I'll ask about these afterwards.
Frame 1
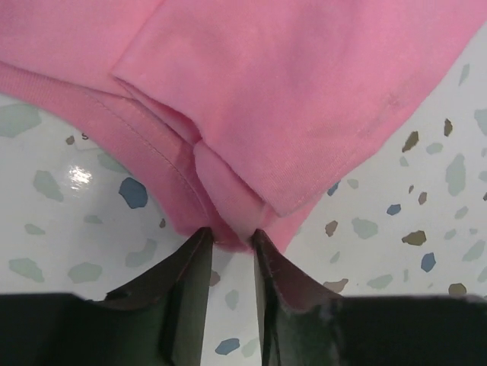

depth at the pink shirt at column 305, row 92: 12.0 cm
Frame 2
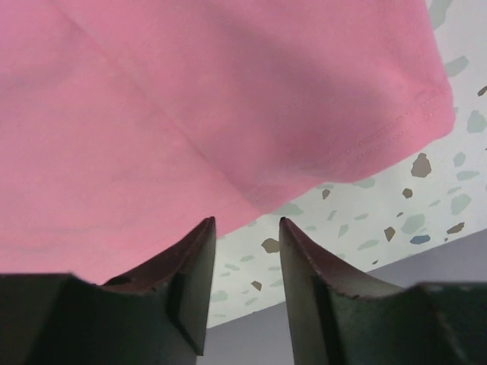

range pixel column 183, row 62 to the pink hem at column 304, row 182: 9.6 cm
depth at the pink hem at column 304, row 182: 18.2 cm
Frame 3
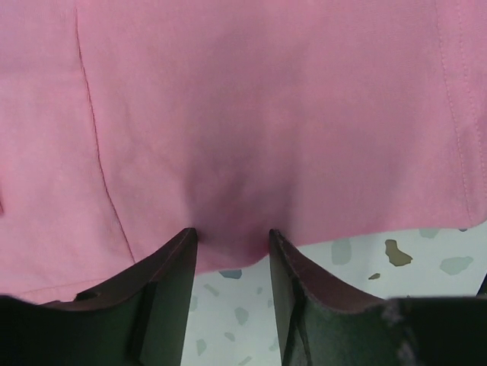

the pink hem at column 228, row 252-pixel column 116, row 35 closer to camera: pixel column 116, row 35
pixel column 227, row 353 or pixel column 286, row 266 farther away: pixel column 227, row 353
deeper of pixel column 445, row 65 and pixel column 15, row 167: pixel column 15, row 167
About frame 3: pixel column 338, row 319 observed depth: 4.5 cm
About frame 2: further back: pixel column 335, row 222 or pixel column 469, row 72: pixel column 335, row 222
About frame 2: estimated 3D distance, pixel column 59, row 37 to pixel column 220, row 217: 12.7 cm
